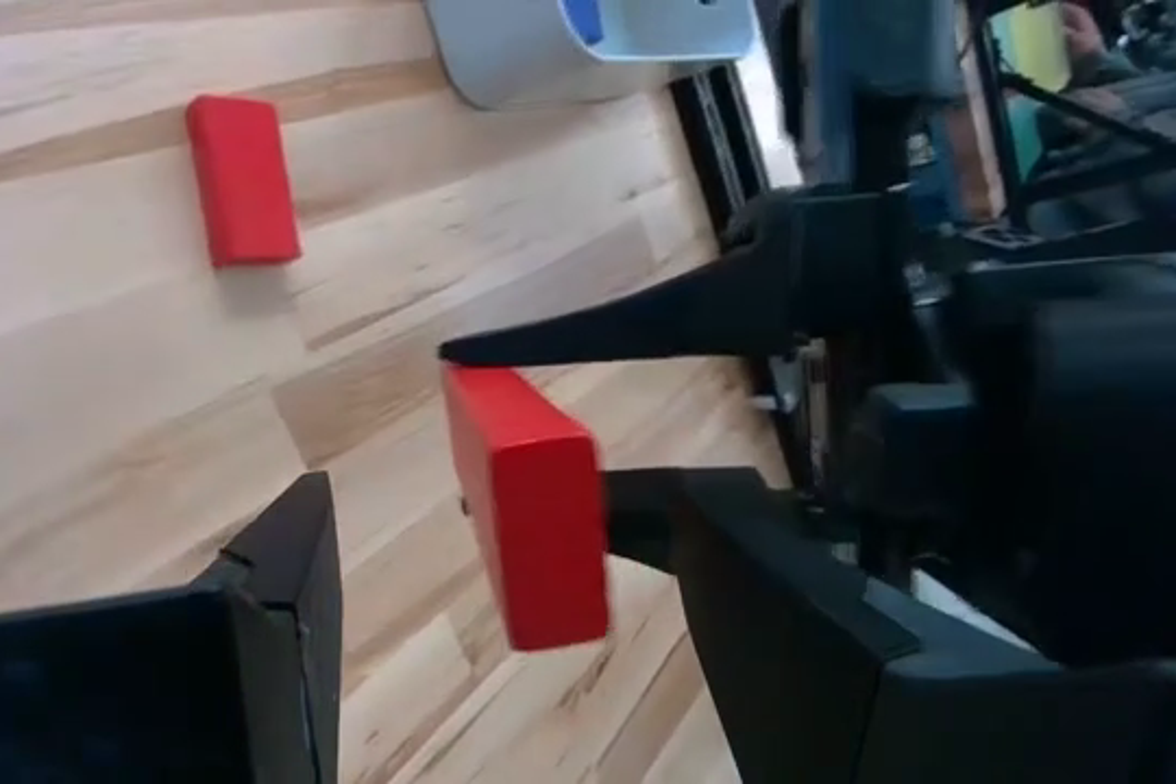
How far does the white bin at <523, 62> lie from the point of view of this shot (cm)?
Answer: That's 32.4 cm.
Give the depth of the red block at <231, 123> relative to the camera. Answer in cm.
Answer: Roughly 25.8 cm from the viewpoint.
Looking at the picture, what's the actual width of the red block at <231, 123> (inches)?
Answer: The red block at <231, 123>: about 1.2 in.
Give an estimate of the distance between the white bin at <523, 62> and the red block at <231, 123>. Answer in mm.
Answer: Roughly 138 mm.
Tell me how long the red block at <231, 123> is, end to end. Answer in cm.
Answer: It's 6.1 cm long.
